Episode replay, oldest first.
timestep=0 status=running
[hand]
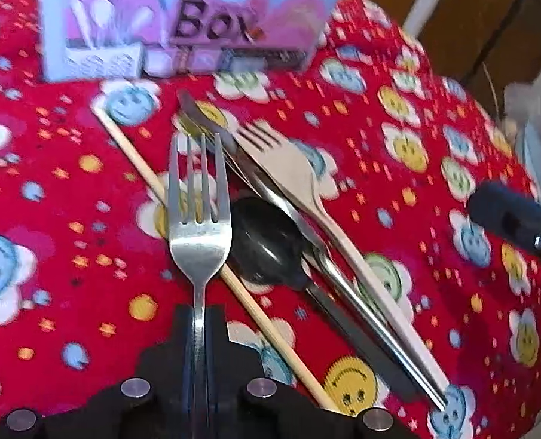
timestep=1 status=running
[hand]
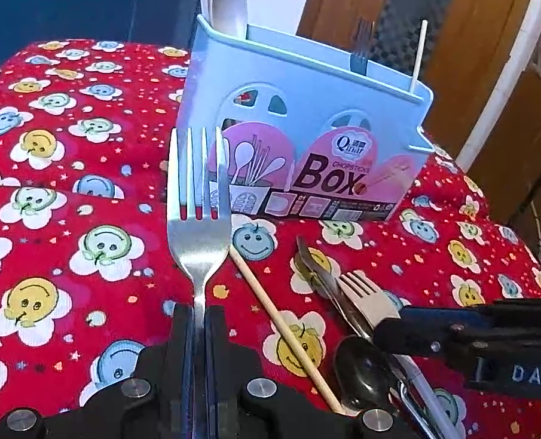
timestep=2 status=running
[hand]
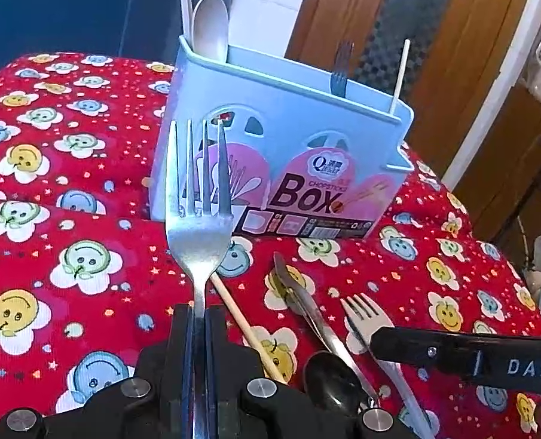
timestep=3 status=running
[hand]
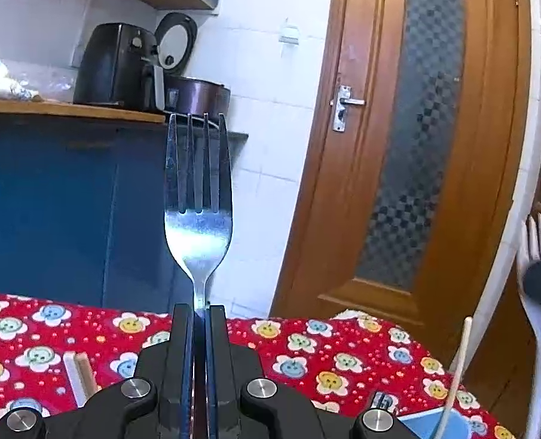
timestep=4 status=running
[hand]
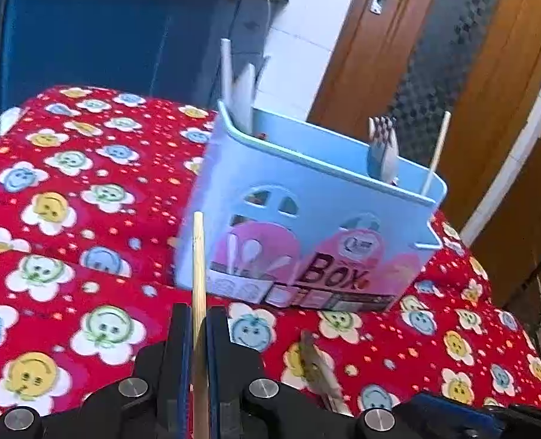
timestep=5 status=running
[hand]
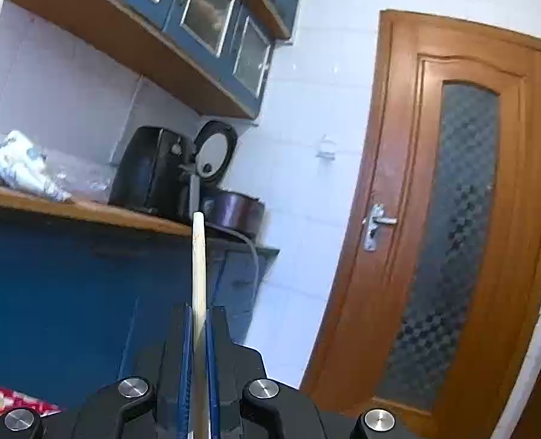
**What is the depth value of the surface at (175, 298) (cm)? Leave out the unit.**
94.0

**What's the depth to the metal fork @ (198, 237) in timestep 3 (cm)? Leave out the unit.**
14.1

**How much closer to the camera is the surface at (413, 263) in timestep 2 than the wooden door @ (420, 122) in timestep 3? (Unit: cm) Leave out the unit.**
100.1

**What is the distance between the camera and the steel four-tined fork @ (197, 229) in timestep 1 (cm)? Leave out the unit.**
14.1

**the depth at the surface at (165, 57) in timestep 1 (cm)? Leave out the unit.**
42.3

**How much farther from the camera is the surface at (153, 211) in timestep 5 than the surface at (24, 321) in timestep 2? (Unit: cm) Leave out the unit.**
89.3

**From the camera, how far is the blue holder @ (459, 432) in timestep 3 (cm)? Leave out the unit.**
16.5

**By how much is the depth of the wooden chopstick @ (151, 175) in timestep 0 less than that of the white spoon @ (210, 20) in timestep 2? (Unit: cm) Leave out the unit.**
4.8

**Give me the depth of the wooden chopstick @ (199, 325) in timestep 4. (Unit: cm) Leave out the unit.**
11.3

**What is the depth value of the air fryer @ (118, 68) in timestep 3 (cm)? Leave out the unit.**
94.3

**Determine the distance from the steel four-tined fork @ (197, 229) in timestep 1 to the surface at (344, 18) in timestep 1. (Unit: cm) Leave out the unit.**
147.9

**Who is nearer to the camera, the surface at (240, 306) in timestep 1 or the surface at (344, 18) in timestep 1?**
surface at (240, 306) in timestep 1

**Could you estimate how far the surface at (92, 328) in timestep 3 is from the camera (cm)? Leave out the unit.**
33.4

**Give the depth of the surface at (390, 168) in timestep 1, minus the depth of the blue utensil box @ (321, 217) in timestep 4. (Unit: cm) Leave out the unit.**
4.4

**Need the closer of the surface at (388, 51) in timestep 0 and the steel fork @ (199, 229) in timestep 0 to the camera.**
steel fork @ (199, 229) in timestep 0

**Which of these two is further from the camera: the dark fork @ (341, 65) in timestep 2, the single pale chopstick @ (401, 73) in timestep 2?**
single pale chopstick

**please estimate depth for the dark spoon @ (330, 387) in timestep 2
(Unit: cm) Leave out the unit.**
16.8

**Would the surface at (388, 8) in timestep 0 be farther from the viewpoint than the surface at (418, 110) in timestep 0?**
yep

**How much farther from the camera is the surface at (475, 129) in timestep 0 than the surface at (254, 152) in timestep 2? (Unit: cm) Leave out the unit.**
9.0

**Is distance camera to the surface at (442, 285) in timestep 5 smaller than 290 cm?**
yep

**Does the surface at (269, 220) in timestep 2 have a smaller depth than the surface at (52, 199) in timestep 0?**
nope

